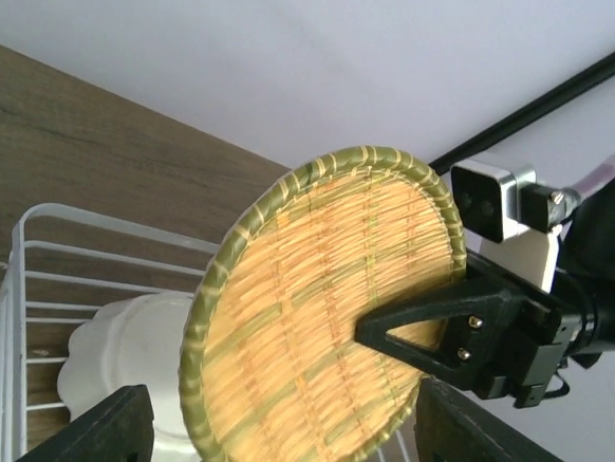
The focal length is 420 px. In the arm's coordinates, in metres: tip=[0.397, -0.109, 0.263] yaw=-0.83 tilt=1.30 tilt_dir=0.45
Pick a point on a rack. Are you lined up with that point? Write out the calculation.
Rack: at (17, 317)
Spot straight below the gripper: below the image
Offset right in the image ≈ -0.038 m
Offset up in the image ≈ 0.068 m
Image right, in the arm's axes = (cos(yaw), sin(yaw)) = (cos(-0.83), sin(-0.83)) = (0.675, -0.738)
Image up, in the arm's axes = (-sin(yaw), cos(yaw)) = (0.738, 0.675)
Move = offset right * image right + offset up * image up = -0.038 * (0.675, -0.738) + 0.068 * (0.738, 0.675) = (0.025, 0.074) m
Goal = tip + move = (0.397, -0.109) + (0.025, 0.074) = (0.422, -0.035) m
Length of the move = sqrt(0.025^2 + 0.074^2) = 0.078 m
Lined up (within 0.02 m)? 0.078 >= 0.02, so no
